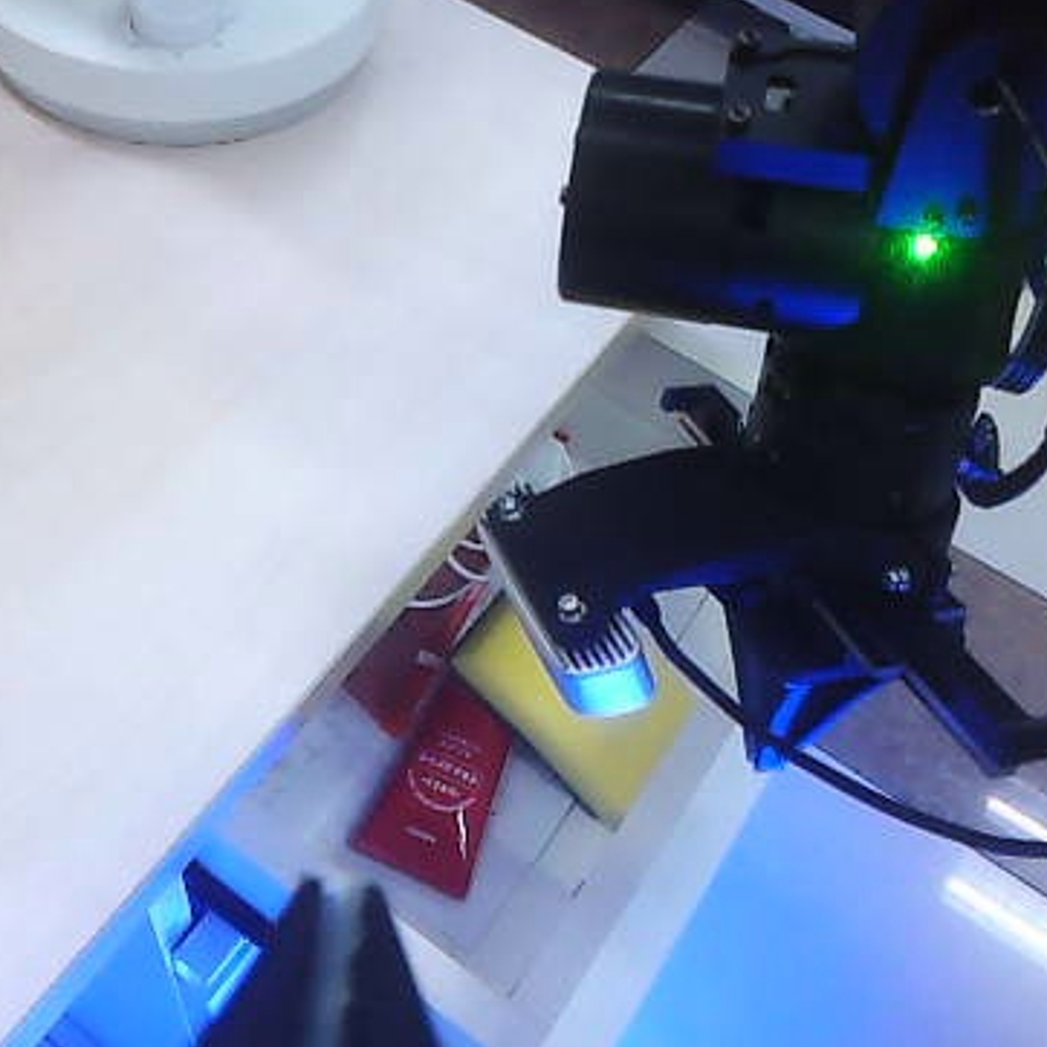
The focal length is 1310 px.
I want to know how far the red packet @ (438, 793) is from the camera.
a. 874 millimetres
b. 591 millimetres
b.
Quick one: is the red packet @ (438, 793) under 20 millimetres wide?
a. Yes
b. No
b.
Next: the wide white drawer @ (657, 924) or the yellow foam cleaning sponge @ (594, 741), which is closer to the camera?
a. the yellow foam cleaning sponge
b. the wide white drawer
b.
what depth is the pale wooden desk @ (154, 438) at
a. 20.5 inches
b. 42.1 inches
a.
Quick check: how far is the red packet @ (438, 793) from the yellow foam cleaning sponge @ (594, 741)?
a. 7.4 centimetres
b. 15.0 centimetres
a.
